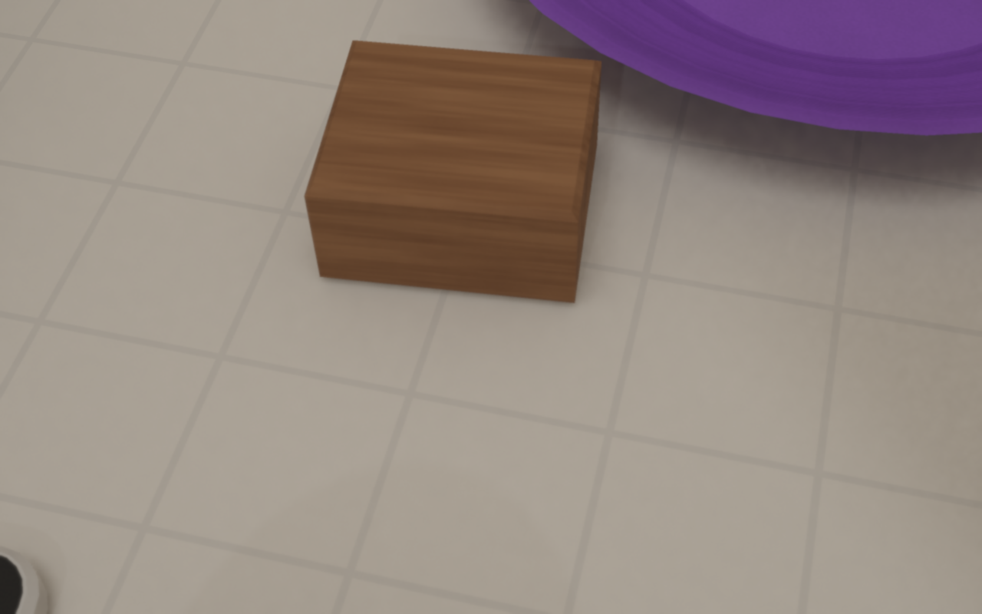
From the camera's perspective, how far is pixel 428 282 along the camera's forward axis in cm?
25.6

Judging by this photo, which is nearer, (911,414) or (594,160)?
(911,414)

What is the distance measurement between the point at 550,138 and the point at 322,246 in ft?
0.15

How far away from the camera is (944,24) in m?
0.29

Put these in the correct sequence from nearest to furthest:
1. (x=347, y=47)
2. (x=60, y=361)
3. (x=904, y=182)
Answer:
(x=60, y=361)
(x=904, y=182)
(x=347, y=47)

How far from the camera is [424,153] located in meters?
0.25

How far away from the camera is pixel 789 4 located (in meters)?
0.30

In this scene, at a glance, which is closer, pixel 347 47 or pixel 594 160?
pixel 594 160

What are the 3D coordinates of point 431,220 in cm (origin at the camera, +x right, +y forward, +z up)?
(-1.0, 24.2, 1.5)

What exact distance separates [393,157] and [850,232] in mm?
90

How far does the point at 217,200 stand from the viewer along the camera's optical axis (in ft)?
0.90

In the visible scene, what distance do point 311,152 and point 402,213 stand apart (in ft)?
0.16

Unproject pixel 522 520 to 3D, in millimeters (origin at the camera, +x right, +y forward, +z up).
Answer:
(5, 229, -36)

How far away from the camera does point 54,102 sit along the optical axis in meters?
0.29

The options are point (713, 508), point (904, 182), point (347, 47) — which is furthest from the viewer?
point (347, 47)

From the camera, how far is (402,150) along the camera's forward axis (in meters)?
0.25

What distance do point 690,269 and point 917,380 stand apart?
0.05m

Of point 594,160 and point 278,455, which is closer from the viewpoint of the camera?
point 278,455

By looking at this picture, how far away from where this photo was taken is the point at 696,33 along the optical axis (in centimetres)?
28.8

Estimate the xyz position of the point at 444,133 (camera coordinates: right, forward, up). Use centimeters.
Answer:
(-0.8, 24.9, 3.1)

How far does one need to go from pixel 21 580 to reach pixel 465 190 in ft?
0.32

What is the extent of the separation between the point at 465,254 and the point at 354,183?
2.4 centimetres

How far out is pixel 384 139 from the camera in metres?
0.25
